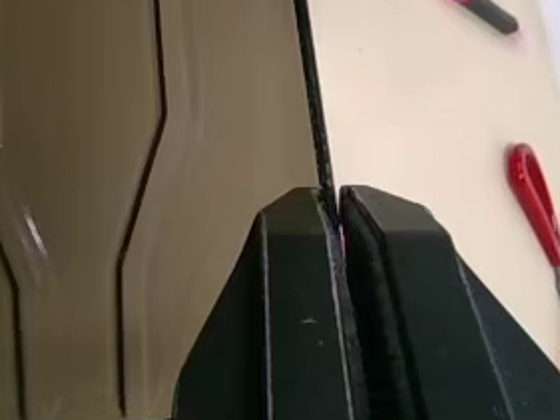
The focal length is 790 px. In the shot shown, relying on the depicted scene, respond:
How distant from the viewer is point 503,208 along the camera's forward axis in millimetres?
465

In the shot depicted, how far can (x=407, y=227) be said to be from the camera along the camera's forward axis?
0.263 ft

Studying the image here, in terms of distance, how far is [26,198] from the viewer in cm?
13.3

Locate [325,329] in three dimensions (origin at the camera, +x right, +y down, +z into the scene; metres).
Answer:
(0.004, 0.010, 0.069)

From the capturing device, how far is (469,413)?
0.063 meters

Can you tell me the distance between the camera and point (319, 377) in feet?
0.212

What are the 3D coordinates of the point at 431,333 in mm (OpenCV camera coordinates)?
(13, 10, 69)

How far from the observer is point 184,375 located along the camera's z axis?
0.067 m

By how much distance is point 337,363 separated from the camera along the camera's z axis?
0.066m

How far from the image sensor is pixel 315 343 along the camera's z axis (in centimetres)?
6.7

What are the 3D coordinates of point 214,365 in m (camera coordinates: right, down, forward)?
(-0.006, 0.013, 0.067)

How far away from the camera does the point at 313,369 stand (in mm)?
65
